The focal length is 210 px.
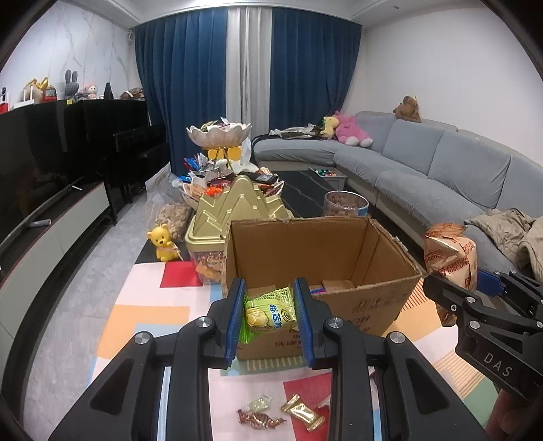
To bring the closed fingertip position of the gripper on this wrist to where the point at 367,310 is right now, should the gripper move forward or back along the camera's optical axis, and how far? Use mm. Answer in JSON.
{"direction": "forward", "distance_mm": 81}

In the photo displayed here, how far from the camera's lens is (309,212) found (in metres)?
0.670

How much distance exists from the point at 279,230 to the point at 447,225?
0.230 metres

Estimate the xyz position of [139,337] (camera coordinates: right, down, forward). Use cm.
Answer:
(-4.9, 4.0, 6.0)

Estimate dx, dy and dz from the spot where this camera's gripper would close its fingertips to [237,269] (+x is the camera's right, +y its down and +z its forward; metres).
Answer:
(-0.052, 0.030, 0.215)

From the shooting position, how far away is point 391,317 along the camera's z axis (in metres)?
0.237

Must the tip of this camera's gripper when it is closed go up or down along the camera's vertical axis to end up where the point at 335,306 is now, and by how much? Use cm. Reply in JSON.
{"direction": "down", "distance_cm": 4.2}

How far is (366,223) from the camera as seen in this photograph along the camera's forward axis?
0.321 m

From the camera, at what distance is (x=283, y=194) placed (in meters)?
0.799

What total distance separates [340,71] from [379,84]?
56.3 cm

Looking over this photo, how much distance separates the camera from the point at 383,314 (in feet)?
0.741

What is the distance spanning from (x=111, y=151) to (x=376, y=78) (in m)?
3.077

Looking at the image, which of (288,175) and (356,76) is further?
(356,76)

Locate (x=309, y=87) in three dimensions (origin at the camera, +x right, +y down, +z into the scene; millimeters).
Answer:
(519, -1866, 2213)

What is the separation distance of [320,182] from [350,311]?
32.06 inches

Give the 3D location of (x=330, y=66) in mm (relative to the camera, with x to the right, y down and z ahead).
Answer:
(816, -2177, 2041)

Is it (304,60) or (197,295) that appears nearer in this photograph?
(197,295)

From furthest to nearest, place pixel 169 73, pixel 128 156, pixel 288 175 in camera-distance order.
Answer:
pixel 169 73, pixel 128 156, pixel 288 175

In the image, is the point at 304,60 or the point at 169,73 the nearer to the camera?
the point at 169,73

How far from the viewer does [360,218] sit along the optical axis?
0.317 meters

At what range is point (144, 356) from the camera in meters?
0.052

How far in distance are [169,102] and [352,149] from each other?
2.216 m

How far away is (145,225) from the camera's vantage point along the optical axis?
4.607ft

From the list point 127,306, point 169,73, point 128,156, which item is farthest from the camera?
point 169,73

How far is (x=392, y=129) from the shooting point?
170.2 cm

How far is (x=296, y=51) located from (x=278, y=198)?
2.720 m

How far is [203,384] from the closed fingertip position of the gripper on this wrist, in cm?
8.6
